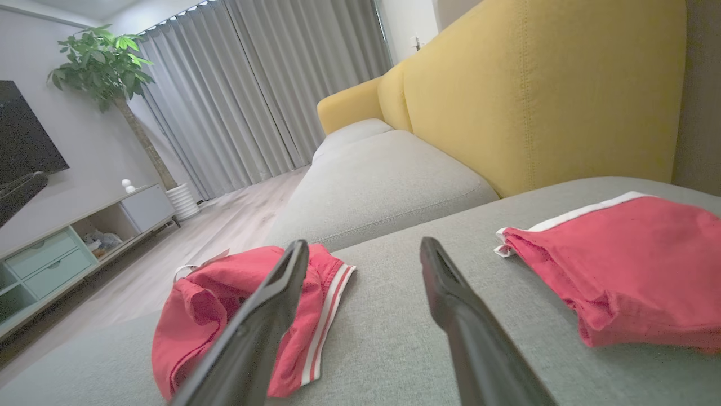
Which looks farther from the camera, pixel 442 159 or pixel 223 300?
pixel 442 159

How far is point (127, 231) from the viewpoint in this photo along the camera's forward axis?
7.454ft

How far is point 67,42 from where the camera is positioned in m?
2.205

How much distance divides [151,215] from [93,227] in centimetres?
42.3

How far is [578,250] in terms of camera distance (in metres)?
0.204

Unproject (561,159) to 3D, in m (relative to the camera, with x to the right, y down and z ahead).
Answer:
(0.358, -0.117, 0.489)

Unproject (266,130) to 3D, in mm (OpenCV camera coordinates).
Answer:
(-1160, -1167, 3398)

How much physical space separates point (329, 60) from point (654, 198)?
3489 mm

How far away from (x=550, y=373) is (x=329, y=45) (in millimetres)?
3618

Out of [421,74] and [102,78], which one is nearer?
[421,74]

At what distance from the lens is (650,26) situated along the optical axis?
1.308 ft

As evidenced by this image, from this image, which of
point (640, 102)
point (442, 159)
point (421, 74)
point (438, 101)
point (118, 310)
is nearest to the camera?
point (640, 102)

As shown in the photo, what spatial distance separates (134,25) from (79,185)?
195.0cm

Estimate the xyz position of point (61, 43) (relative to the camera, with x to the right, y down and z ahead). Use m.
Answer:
(-2.601, -1.581, 2.219)

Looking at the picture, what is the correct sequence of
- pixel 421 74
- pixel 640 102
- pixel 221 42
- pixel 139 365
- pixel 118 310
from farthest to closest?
pixel 221 42
pixel 118 310
pixel 421 74
pixel 640 102
pixel 139 365

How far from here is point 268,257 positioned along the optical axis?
11.10 inches

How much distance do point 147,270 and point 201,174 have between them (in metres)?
2.012

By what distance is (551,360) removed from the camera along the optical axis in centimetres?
17.8

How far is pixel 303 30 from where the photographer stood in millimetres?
3009

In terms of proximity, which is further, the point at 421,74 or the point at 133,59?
the point at 133,59

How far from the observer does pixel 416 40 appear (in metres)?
1.934

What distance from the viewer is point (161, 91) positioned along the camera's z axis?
3172 mm

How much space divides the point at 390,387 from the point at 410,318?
0.064 metres
